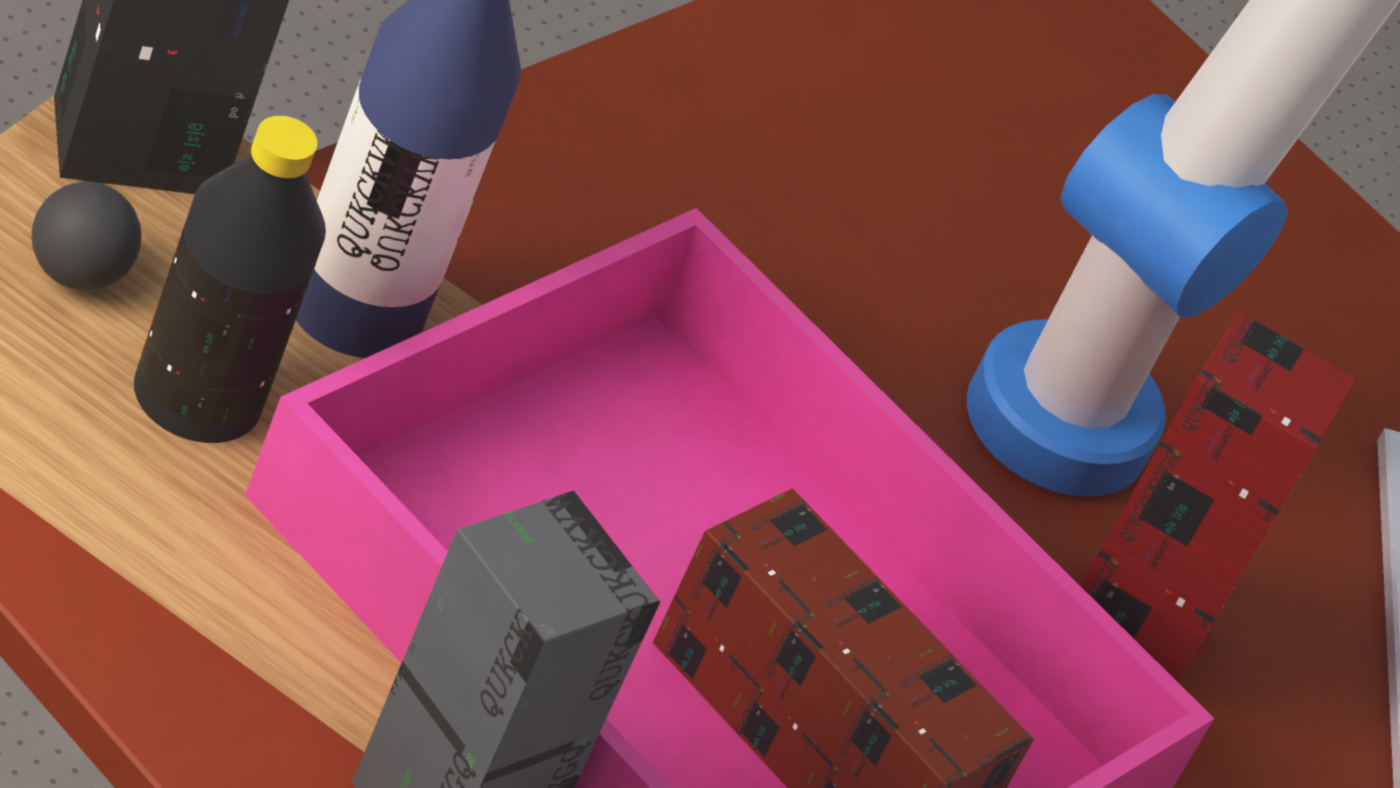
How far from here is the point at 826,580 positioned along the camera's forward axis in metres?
2.378

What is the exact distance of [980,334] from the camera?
2.682 m

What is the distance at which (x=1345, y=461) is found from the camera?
8.872ft

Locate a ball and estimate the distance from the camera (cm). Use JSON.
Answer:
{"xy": [86, 236], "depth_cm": 244.6}

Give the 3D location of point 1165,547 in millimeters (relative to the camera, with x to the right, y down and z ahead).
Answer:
(242, 80, 2478)

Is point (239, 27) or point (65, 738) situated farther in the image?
point (65, 738)

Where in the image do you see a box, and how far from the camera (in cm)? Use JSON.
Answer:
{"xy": [513, 656], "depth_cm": 217.7}

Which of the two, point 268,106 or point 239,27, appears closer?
point 239,27

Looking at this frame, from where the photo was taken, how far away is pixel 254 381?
2417 mm

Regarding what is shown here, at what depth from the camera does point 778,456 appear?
2.559 m

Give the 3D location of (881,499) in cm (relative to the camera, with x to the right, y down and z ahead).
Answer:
(9.6, 5.6, 252.7)

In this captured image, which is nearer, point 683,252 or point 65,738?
point 683,252

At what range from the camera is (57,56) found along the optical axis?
12.932 ft

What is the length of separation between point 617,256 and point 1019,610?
0.283 meters

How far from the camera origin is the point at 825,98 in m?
2.780

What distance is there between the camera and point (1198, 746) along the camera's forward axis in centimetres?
251.3

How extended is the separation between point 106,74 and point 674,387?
1.142ft

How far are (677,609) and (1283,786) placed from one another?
13.70 inches

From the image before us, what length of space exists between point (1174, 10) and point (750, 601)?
85.72 inches
